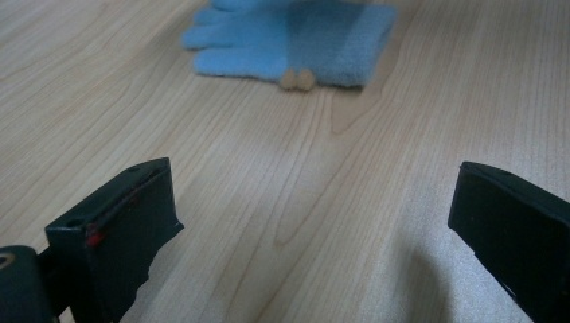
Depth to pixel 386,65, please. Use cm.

Close to 16.4 cm.

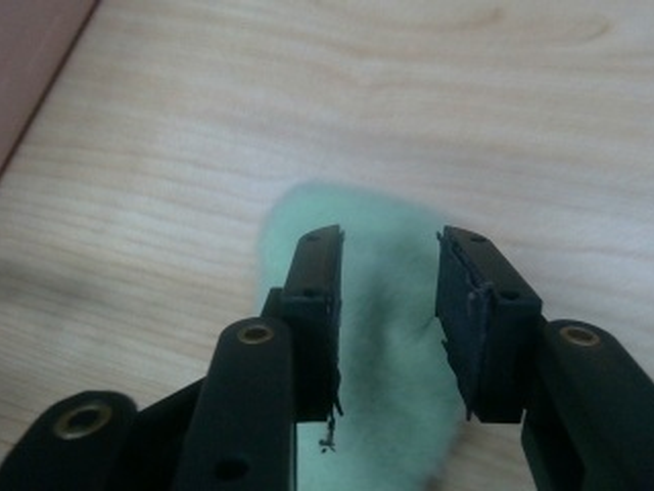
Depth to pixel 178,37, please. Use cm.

Close to 21.6 cm.

